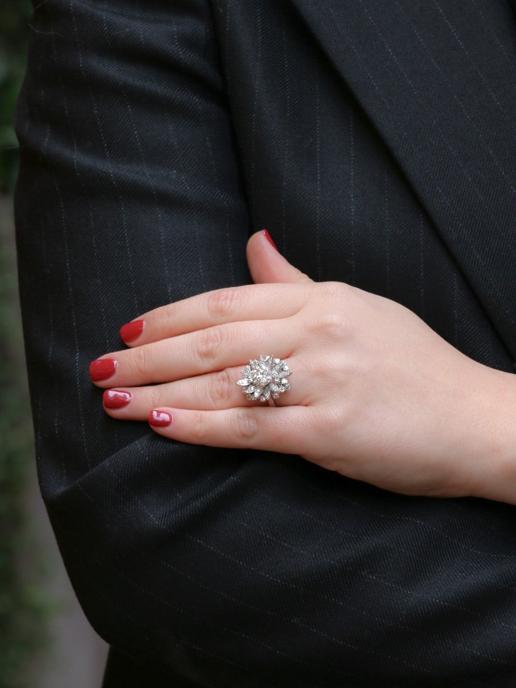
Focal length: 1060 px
Prompt: How wide is the diamond ring at [265, 379] where the fingers would close on it?
Response: ~0.8 inches

